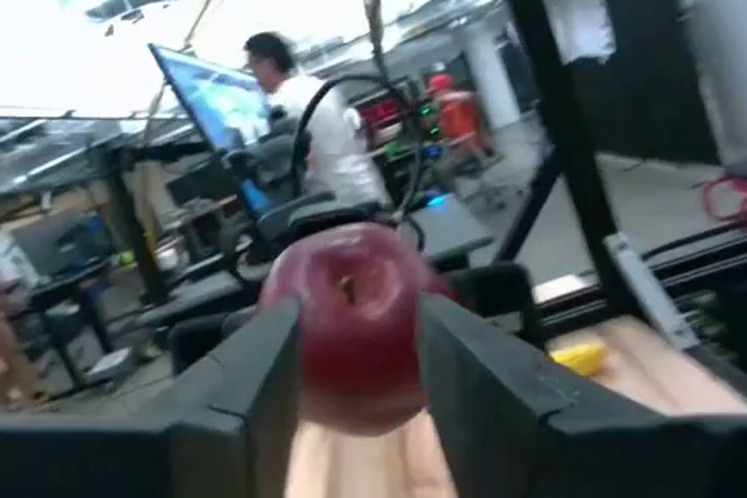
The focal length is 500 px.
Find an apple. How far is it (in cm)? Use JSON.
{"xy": [357, 274], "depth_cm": 14.7}
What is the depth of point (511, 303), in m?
0.254
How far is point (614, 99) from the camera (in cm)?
410.6
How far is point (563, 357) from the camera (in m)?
0.555
